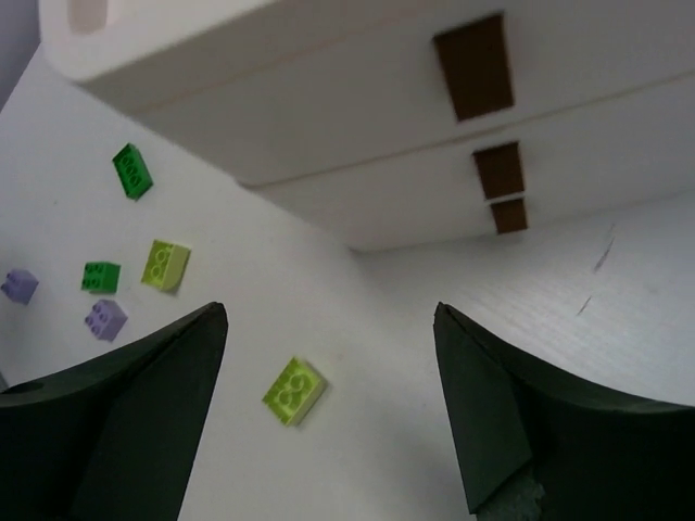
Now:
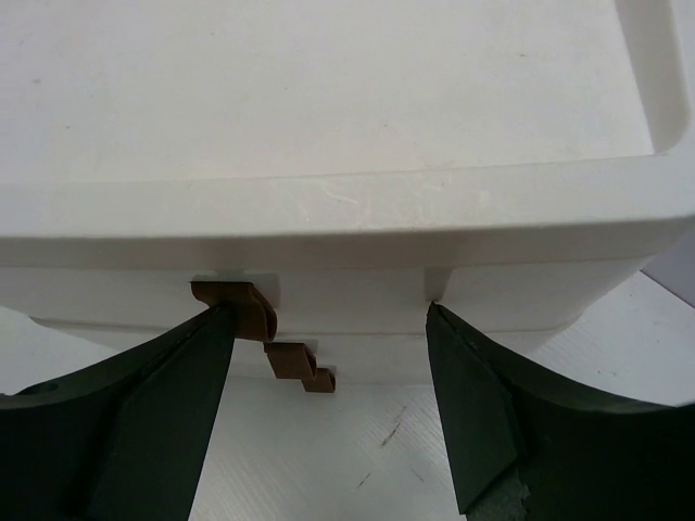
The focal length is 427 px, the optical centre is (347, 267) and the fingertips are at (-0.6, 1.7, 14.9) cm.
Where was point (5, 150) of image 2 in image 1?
out of view
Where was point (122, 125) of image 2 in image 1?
out of view
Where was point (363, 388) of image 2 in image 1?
[560, 218]
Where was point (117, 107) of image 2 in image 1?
out of view
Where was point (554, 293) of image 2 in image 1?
out of view
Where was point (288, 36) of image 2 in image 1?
out of view
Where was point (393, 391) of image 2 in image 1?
[597, 212]
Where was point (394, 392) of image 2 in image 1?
[598, 213]
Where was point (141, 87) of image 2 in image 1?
out of view
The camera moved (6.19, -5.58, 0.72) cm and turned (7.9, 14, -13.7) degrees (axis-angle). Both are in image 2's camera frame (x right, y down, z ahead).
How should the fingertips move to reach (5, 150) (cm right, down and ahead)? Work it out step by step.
Same point in image 1: out of view, so can't triangulate
Estimated depth ≈ 13.3 cm
Right of the camera ≈ -10.8 cm
Down from the camera ≈ -3.7 cm
Offset = (right, down, depth) - fingertips = (-10.8, -3.7, 13.3) - (-0.6, 1.7, 14.9) = (-10.2, -5.4, -1.6) cm
Is that point where the fingertips would close? no
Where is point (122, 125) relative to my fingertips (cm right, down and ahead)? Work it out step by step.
Same point in image 1: out of view, so can't triangulate
Estimated depth ≈ 13.3 cm
Right of the camera = (x - centre x) * depth / focal length = (122 - 347) * 13.3 / 427 = -7.0 cm
Down from the camera = (y - centre y) * depth / focal length = (125 - 267) * 13.3 / 427 = -4.4 cm
Offset = (right, down, depth) - fingertips = (-7.0, -4.4, 13.3) - (-0.6, 1.7, 14.9) = (-6.4, -6.1, -1.6) cm
Is that point where the fingertips would close? no
